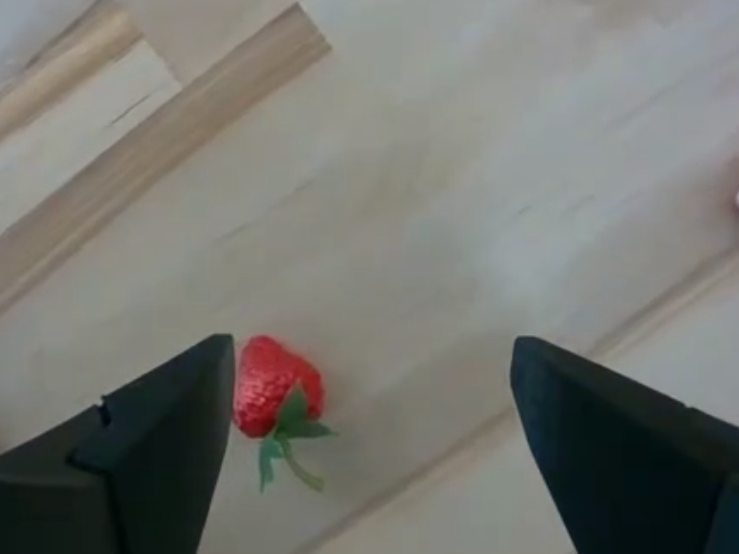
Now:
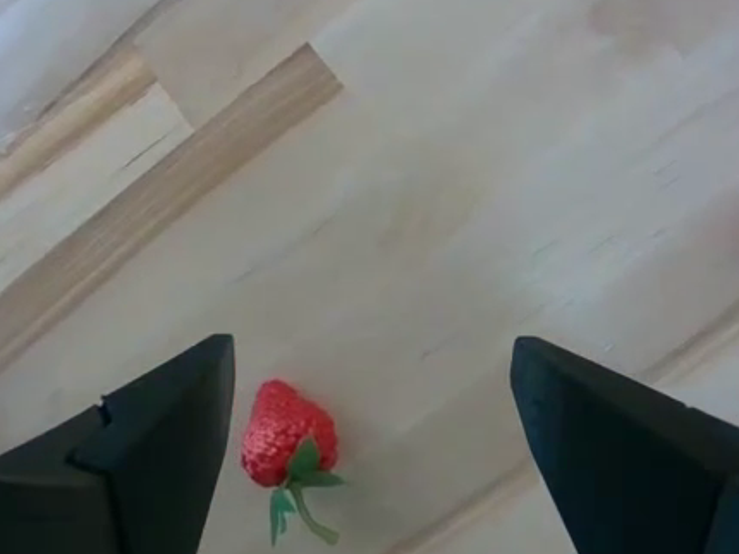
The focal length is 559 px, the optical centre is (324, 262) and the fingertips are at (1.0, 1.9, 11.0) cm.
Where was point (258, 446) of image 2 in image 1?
[247, 396]
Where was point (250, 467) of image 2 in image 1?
[238, 417]
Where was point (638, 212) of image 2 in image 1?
[612, 177]
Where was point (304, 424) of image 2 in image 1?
[292, 376]
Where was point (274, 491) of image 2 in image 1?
[261, 442]
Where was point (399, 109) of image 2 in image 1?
[386, 72]
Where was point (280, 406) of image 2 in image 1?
[268, 360]
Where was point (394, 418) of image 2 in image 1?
[377, 373]
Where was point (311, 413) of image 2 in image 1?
[298, 366]
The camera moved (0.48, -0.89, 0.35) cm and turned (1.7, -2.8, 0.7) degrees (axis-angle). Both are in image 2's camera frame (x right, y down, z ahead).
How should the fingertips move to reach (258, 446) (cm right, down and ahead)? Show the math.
In image 1: (247, 396)
Lens distortion: small
With the camera's turn undone = (247, 396) rotated by (-1.7, 2.8, -0.7) degrees = (276, 414)
Parallax in y = 414 − 446 = -32 px
Pixels from centre = 414 − 262 = 152 px
Depth = (focal length × move down − pixels from centre × move ahead) / parallax = (559 × (-0.89) − 152 × 0.35) / (-32) = (-497.51 − 53.2) / (-32) = -550.71 / (-32) = 17.2 cm
Right of the camera = (x − centre x) × depth / focal length = (258 − 324) × 17.2 / 559 = -2.0 cm
Down from the camera = (y − centre y) × depth / focal length = (446 − 262) × 17.2 / 559 = 5.7 cm
From the fingertips = (right, down, depth) − fingertips = (-2.0, 5.7, 17.2) − (1.0, 1.9, 11.0) = (-3.0, 3.8, 6.2) cm
Between the fingers? no
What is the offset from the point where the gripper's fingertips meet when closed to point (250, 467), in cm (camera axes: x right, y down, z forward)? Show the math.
In image 1: (238, 417)
Lens distortion: small
With the camera's turn undone = (238, 417) rotated by (-1.7, 2.8, -0.7) degrees = (267, 435)
Parallax in y = 435 − 467 = -32 px
Pixels from centre = 435 − 262 = 173 px
Depth = (focal length × move down − pixels from centre × move ahead) / parallax = (559 × (-0.89) − 173 × 0.35) / (-32) = (-497.51 − 60.55) / (-32) = -558.06 / (-32) = 17.4 cm
Right of the camera = (x − centre x) × depth / focal length = (250 − 324) × 17.4 / 559 = -2.3 cm
Down from the camera = (y − centre y) × depth / focal length = (467 − 262) × 17.4 / 559 = 6.4 cm
From the fingertips = (right, down, depth) − fingertips = (-2.3, 6.4, 17.4) − (1.0, 1.9, 11.0) = (-3.3, 4.5, 6.4) cm
Between the fingers? no
